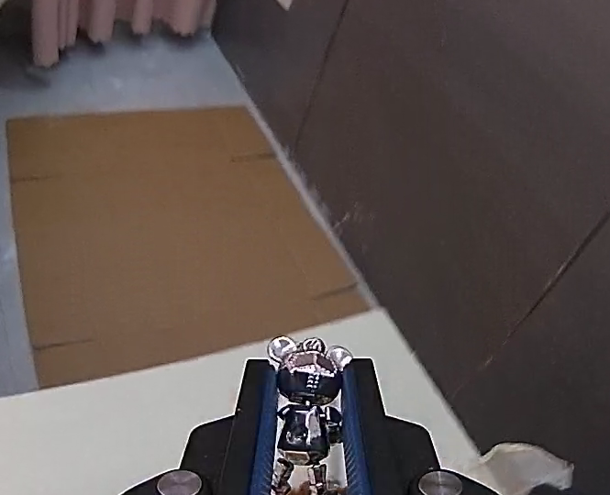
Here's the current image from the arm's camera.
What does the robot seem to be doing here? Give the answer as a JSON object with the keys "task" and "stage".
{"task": "picking up or moving a small shiny figure", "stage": "the figure is between the gripper jaws"}
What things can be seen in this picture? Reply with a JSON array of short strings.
["gripper with two jaws", "shiny metallic bear-shaped figure", "flat piece of brown cardboard", "white surface", "dark brown panel", "pink fabric", "grey floor", "crumpled pale plastic or paper"]
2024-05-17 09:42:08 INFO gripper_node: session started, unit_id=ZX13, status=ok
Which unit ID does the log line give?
The log line gives the unit ID as ZX13.
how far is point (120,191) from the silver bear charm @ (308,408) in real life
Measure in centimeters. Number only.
120.6
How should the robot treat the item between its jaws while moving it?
Hold it gently but firmly, since its shiny surface could scratch or slip.
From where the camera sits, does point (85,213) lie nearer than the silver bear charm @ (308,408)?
No.
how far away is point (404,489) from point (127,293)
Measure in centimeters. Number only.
104.3
